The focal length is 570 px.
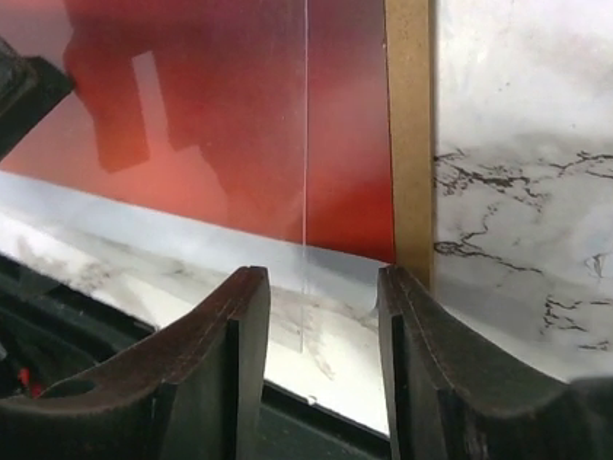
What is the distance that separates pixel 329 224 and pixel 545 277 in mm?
57

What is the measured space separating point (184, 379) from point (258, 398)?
5.8cm

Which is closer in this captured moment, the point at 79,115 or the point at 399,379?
the point at 399,379

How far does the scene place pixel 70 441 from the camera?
1.88 inches

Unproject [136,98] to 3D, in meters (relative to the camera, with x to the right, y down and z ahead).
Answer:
(-0.052, -0.040, 0.176)

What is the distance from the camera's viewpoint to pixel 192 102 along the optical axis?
164 millimetres

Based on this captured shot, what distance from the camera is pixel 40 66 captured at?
0.183 meters

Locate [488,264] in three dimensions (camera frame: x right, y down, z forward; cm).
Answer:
(4.4, 0.8, 13.7)

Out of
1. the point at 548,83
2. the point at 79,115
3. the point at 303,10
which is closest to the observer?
the point at 548,83

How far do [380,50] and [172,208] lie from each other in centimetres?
9.7

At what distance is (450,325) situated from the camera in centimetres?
10.0

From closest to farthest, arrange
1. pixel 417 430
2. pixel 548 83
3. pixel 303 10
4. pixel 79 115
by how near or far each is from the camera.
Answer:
pixel 417 430 < pixel 548 83 < pixel 303 10 < pixel 79 115

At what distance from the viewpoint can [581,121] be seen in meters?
0.109

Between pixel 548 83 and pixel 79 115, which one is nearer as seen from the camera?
pixel 548 83

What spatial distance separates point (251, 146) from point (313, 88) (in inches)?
1.14

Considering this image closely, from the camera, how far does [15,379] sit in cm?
31.6

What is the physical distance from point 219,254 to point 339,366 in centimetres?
5.3

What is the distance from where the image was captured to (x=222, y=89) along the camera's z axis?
6.09 inches

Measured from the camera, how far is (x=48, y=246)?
259 mm

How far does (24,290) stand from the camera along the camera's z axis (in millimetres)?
302

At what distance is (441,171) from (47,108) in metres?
0.130

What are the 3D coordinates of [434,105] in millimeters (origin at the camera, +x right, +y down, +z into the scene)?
(29, -28, 125)

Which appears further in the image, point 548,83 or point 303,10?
point 303,10
